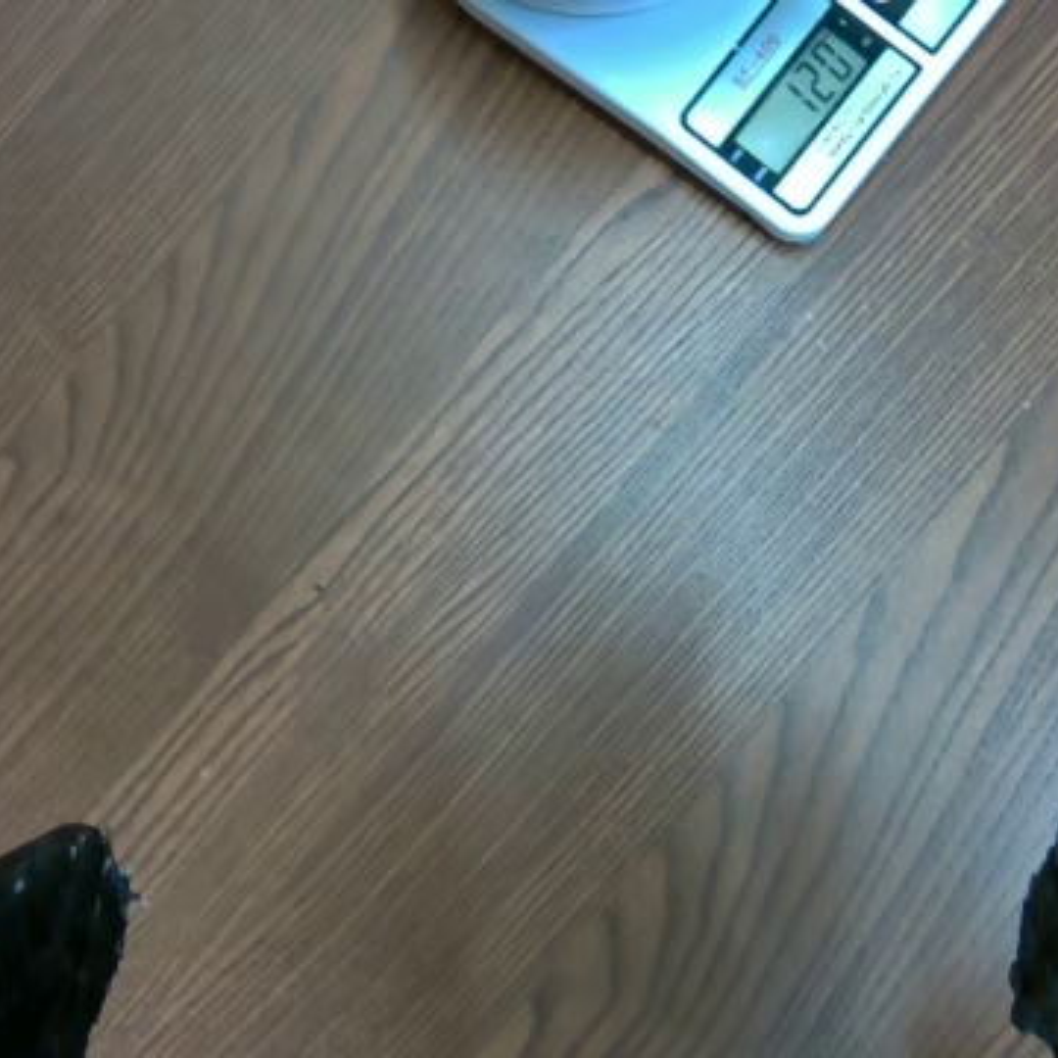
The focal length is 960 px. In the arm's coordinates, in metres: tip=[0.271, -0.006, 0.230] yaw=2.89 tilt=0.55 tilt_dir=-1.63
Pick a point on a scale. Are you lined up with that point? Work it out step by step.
Scale: at (774, 89)
Where the gripper would land: (656, 688)
Error right in the picture ≈ 0.042 m
Error up in the picture ≈ 0.207 m
Picture right, in the arm's axes = (cos(yaw), sin(yaw)) = (cos(2.89), sin(2.89)) = (-0.969, 0.249)
Picture up, in the arm's axes = (-sin(yaw), cos(yaw)) = (-0.249, -0.969)
Move = error right × picture right + error up × picture up = 0.042 × (-0.969, 0.249) + 0.207 × (-0.249, -0.969) = (-0.092, -0.190) m
Target = tip + move = (0.271, -0.006) + (-0.092, -0.190) = (0.179, -0.196) m
Distance to move = √((-0.092)² + (-0.190)²) = 0.211 m
Lined up (within 0.02 m)? 0.211 ≥ 0.02, so no
